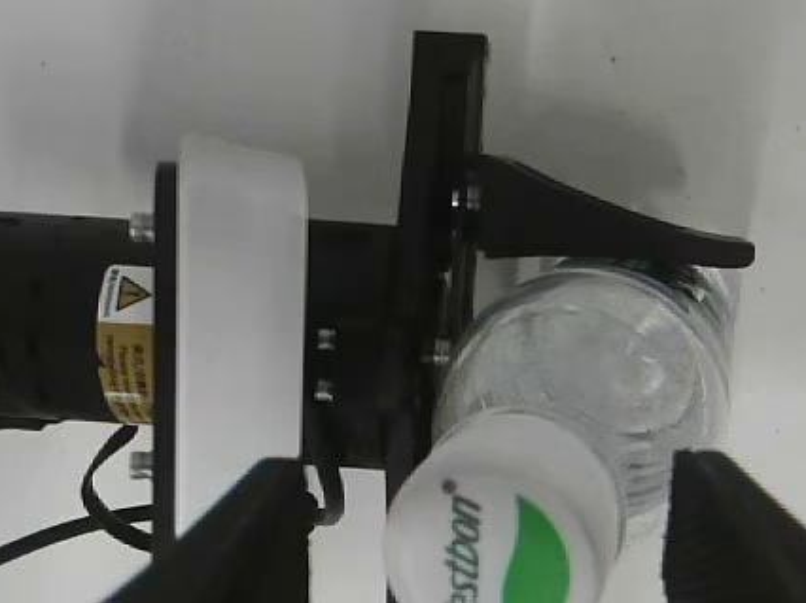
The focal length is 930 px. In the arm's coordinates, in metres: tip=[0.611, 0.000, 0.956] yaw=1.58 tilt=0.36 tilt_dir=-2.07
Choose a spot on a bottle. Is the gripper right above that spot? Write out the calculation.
Bottle: pixel (593, 373)
Going straight down, the gripper lands at: (489, 522)
Gap right in the picture ≈ 0.003 m
Gap up in the picture ≈ 0.005 m
Picture right, in the arm's axes = (cos(yaw), sin(yaw)) = (cos(1.58), sin(1.58)) = (-0.009, 1.000)
Picture up, in the arm's axes = (-sin(yaw), cos(yaw)) = (-1.000, -0.009)
Move = gap right × picture right + gap up × picture up = 0.003 × (-0.009, 1.000) + 0.005 × (-1.000, -0.009) = (-0.005, 0.003) m
Goal = tip + move = (0.611, 0.000) + (-0.005, 0.003) = (0.606, 0.003) m
Distance to move = √((-0.005)² + 0.003²) = 0.006 m
Lined up (within 0.02 m)? 0.006 < 0.02, so yes
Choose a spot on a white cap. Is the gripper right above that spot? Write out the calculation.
White cap: pixel (504, 524)
Going straight down, the gripper lands at: (489, 522)
Gap right in the picture ≈ 0.004 m
Gap up in the picture ≈ 0.004 m
Picture right, in the arm's axes = (cos(yaw), sin(yaw)) = (cos(1.58), sin(1.58)) = (-0.009, 1.000)
Picture up, in the arm's axes = (-sin(yaw), cos(yaw)) = (-1.000, -0.009)
Move = gap right × picture right + gap up × picture up = 0.004 × (-0.009, 1.000) + 0.004 × (-1.000, -0.009) = (-0.004, 0.004) m
Goal = tip + move = (0.611, 0.000) + (-0.004, 0.004) = (0.607, 0.004) m
Distance to move = √((-0.004)² + 0.004²) = 0.006 m
Lined up (within 0.02 m)? 0.006 < 0.02, so yes
